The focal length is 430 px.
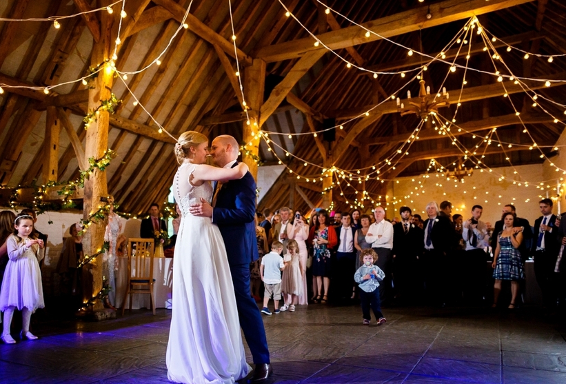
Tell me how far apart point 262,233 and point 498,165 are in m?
13.5

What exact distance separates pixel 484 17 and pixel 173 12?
27.3 ft

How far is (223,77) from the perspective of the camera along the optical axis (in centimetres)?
923

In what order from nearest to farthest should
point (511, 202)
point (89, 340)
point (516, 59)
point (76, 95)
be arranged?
point (89, 340) → point (76, 95) → point (516, 59) → point (511, 202)

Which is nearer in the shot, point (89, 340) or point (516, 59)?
point (89, 340)

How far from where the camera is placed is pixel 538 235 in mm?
5830

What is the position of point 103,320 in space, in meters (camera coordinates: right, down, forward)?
(-1.93, 1.38, 4.69)

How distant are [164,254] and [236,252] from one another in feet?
13.3

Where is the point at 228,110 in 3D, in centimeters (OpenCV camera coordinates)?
(-139, -207, 1110)

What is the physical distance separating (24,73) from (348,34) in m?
5.06

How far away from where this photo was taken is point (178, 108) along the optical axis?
348 inches

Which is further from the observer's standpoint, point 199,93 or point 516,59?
point 516,59

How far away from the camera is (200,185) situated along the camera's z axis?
2.54 m

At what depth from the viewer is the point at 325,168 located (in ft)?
37.5

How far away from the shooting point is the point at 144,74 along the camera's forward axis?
7.77 metres

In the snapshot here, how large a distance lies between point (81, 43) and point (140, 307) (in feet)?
13.7

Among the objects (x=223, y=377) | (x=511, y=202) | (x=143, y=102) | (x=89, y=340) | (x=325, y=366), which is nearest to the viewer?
(x=223, y=377)

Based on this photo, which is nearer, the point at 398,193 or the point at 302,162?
the point at 302,162

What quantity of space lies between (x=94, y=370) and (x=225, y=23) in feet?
21.8

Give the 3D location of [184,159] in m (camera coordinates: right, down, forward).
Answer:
(-0.59, -0.19, 2.61)

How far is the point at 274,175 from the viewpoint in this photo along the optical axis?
13.4 metres

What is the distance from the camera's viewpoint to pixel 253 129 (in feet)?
25.3

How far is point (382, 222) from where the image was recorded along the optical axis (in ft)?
19.6
